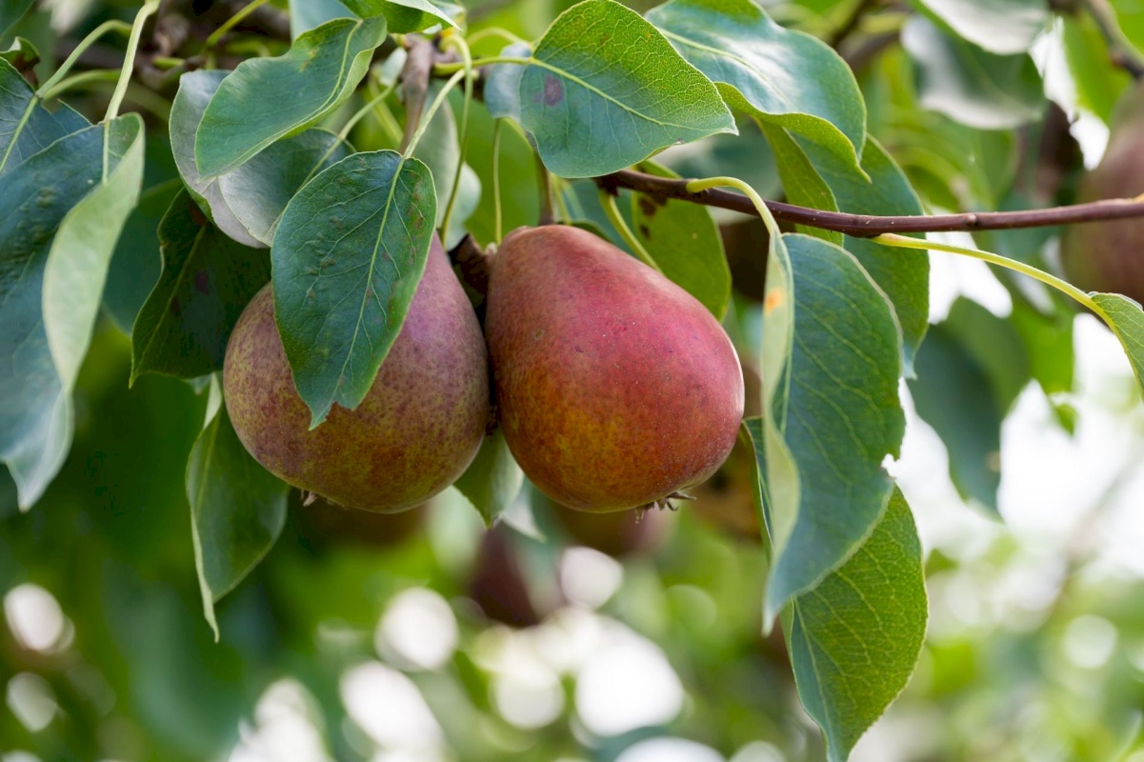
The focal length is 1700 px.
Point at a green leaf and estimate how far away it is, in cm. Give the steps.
Position in the image: (824, 410)
Edges: (810, 589), (831, 245)
Size in pixels = sqrt((831 - 810)^2 + (589 - 245)^2) = 345 px
Real size: about 8.3 cm
Distance from the camera = focal length * real size / size in pixels = 1700 * 8.3 / 345 = 40.9 cm
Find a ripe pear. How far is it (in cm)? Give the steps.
Position in the image: (607, 371)
Edges: (512, 232), (684, 489)
Size in pixels = sqrt((684 - 512)^2 + (489 - 232)^2) = 309 px
Real size: about 8.5 cm
Distance from the camera = focal length * real size / size in pixels = 1700 * 8.5 / 309 = 46.8 cm
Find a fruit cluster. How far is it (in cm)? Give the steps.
Position in the image: (552, 386)
Edges: (228, 409), (735, 363)
Size in pixels = sqrt((735 - 228)^2 + (409 - 363)^2) = 509 px
Real size: about 13.9 cm
Distance from the camera = focal length * real size / size in pixels = 1700 * 13.9 / 509 = 46.4 cm
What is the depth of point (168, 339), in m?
0.493
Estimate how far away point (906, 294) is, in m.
0.532
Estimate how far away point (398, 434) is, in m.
0.456
